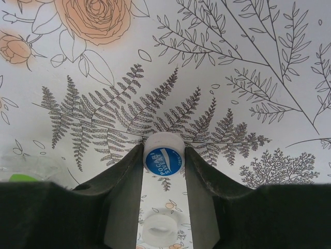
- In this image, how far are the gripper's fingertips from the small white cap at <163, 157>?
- approx. 0.6 inches
